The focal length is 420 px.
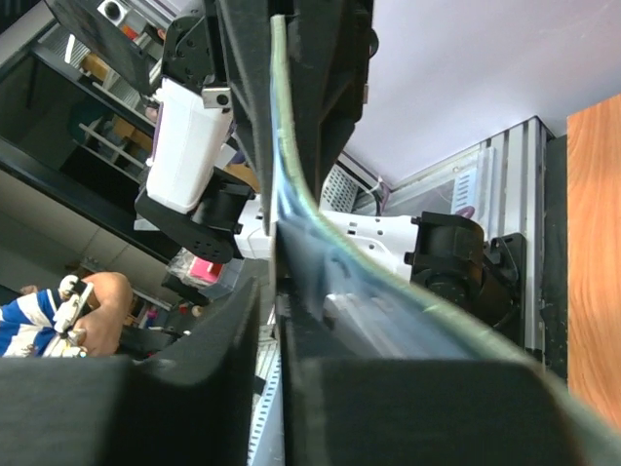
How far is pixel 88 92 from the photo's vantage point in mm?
4078

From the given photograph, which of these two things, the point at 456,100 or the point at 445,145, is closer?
the point at 456,100

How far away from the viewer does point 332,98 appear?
15.7cm

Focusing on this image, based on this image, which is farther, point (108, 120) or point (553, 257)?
point (108, 120)

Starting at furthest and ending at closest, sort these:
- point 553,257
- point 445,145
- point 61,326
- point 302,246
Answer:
point 61,326
point 445,145
point 553,257
point 302,246

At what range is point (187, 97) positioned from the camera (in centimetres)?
31.7

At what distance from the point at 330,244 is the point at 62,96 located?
5050mm

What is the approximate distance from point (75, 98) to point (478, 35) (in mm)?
4736

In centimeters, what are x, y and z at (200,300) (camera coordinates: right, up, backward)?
(-109.1, -66.9, -408.3)

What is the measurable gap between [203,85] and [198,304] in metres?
4.07

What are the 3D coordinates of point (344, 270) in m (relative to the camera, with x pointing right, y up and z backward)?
(0.008, -0.009, -0.101)

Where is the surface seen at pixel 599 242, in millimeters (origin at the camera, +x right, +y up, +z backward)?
(300, -10, -451)

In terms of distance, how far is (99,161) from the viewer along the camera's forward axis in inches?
174.64

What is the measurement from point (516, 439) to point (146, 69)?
655 millimetres

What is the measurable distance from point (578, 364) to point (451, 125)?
0.41 metres

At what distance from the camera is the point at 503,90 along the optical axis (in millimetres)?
607

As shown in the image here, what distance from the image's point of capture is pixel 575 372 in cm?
39.9

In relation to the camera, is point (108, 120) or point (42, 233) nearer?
point (42, 233)

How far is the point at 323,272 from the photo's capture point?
10.7 centimetres

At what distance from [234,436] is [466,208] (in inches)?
24.45

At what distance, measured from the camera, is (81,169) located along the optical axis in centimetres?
420.4

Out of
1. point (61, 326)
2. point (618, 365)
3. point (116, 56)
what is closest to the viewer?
point (618, 365)

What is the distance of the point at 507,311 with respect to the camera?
0.47 m
